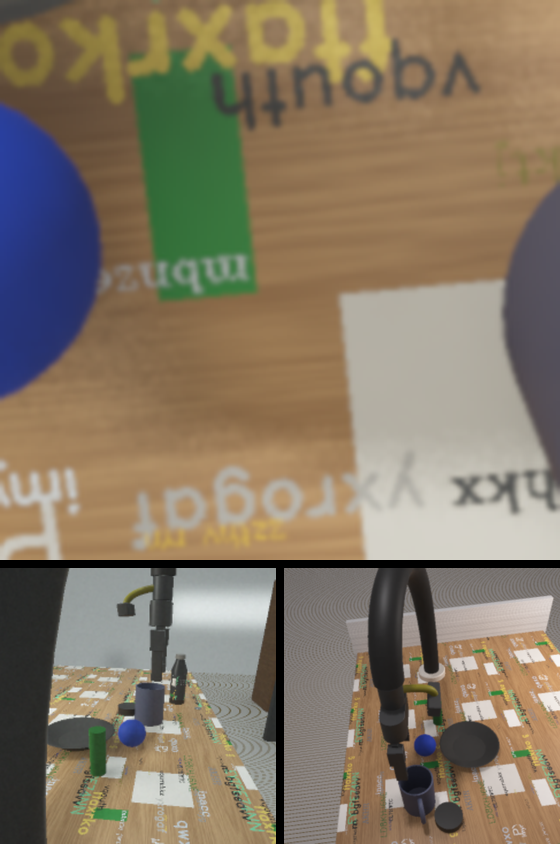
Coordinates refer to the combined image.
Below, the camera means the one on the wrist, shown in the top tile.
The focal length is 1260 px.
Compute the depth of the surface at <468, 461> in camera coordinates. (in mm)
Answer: Close to 256 mm.
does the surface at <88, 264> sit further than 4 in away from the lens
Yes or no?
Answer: Yes
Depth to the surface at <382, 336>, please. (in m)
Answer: About 0.253 m.
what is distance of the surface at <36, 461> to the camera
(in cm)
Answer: Around 26.4 cm.
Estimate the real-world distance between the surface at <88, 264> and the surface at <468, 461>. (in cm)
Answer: I get 8.8 cm.
